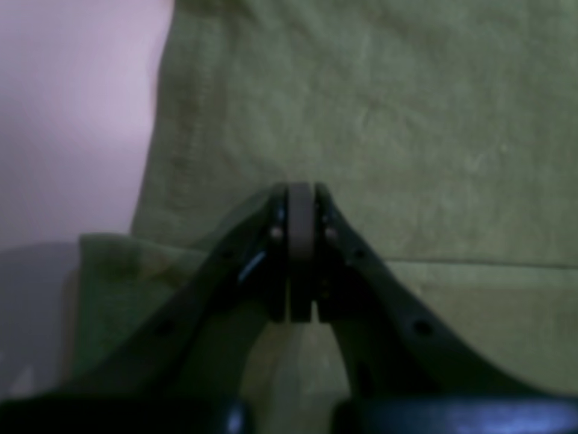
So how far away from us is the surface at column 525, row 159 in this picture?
Looking through the camera, the surface at column 525, row 159 is about 12.9 cm away.

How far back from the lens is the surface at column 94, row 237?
In camera coordinates, the surface at column 94, row 237 has a depth of 11.6 cm.

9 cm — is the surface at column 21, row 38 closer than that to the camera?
No.

